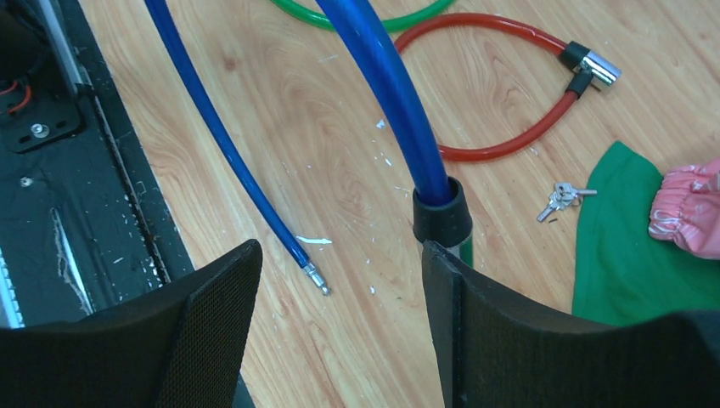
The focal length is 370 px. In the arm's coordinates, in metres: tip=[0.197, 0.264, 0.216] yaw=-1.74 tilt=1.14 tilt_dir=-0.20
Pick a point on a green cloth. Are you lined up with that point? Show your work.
Green cloth: at (644, 280)
Going straight down, the gripper lands at: (337, 280)
Offset right in the picture ≈ 0.284 m
Offset up in the picture ≈ 0.001 m
Picture right, in the arm's axes = (cos(yaw), sin(yaw)) = (cos(-1.74), sin(-1.74)) = (-0.168, -0.986)
Picture up, in the arm's axes = (-sin(yaw), cos(yaw)) = (0.986, -0.168)
Move = offset right × picture right + offset up × picture up = 0.284 × (-0.168, -0.986) + 0.001 × (0.986, -0.168) = (-0.047, -0.280) m
New position = tip + move = (0.197, 0.264) + (-0.047, -0.280) = (0.150, -0.016) m
Distance to move = √((-0.047)² + (-0.280)²) = 0.284 m
Lined up (within 0.02 m)? 0.284 ≥ 0.02, so no
